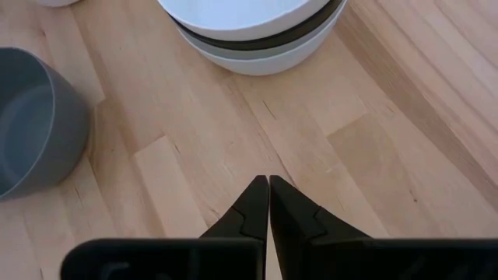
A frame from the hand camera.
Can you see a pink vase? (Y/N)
N.
Does the grey bowl at (35, 125) appear on the left or right relative to the tool tip? Not visible? Then just say None.
Left.
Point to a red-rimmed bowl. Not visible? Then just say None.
None
